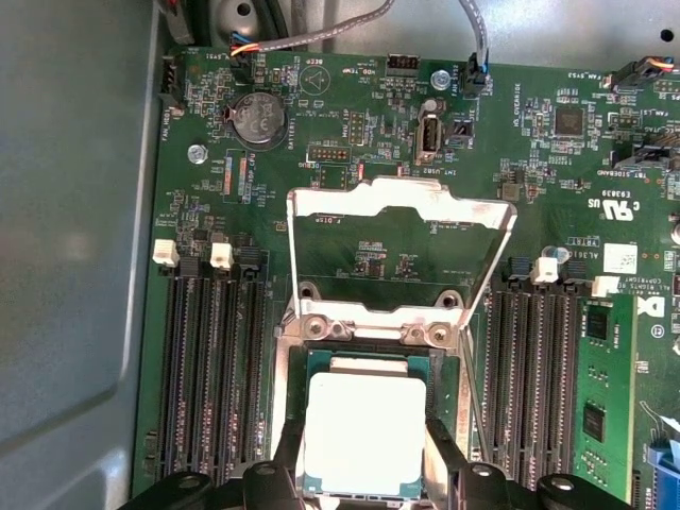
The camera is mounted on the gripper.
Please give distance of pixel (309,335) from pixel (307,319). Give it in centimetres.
0.6 centimetres.

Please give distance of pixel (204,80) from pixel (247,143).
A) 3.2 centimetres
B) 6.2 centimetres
A

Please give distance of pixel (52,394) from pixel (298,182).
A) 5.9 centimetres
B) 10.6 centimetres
B

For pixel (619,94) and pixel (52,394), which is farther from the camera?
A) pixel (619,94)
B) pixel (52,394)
A

